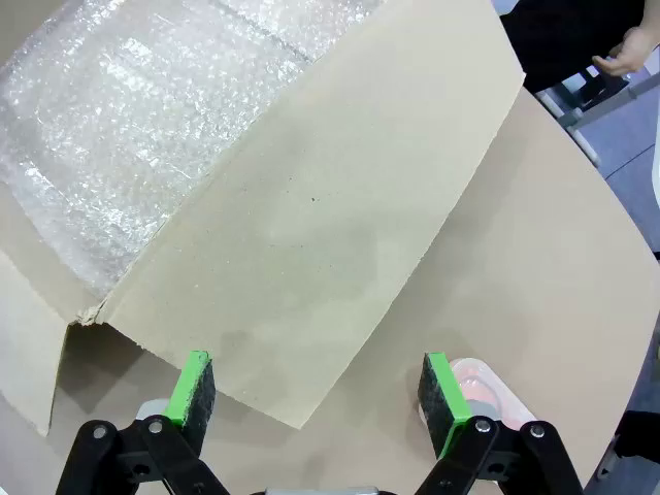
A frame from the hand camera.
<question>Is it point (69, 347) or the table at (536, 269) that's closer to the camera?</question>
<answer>Pretty sure it's point (69, 347).</answer>
